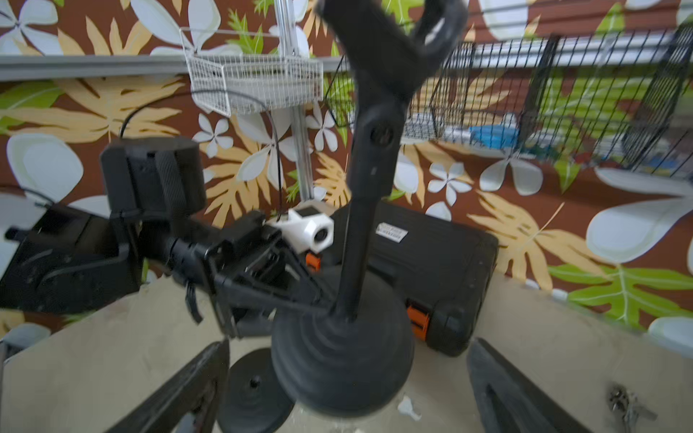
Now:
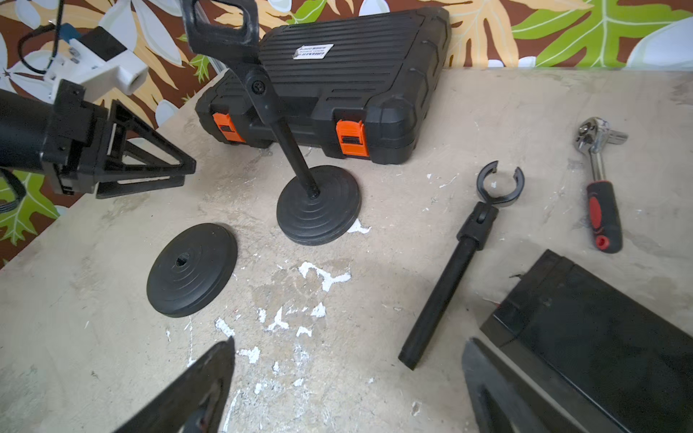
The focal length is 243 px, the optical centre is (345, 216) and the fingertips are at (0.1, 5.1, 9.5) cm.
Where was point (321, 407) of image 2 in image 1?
out of view
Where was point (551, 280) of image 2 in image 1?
out of view
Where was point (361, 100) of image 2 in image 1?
[430, 297]
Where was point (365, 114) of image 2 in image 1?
[433, 313]
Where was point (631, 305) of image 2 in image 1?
out of view
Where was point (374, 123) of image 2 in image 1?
[439, 323]
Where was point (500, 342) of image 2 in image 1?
out of view
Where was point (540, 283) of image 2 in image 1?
out of view
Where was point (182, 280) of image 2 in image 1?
[249, 405]
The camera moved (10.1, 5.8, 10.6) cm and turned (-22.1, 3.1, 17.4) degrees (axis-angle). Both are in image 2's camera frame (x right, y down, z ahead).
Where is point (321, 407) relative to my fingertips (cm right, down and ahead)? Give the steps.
Match in image 1: out of view, so can't triangulate
Depth by eye ~ 20.3 cm
Right of the camera ~ -2.0 cm
Down from the camera ~ 14.9 cm
From the fingertips = (right, down, depth) - fingertips = (-2.0, 14.9, 20.3) - (0.1, 5.1, 9.5) = (-2.1, 9.8, 10.8) cm
Would the fingertips close on that exact spot? no
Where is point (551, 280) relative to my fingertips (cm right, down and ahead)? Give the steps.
Match in image 1: out of view, so can't triangulate
Depth by eye ~ 17.0 cm
Right of the camera ~ 14.5 cm
Down from the camera ~ 4.2 cm
From the fingertips = (right, down, depth) - fingertips = (14.5, 4.2, 17.0) - (0.1, 5.1, 9.5) = (14.4, -0.9, 7.5) cm
Would the fingertips close on that exact spot? no
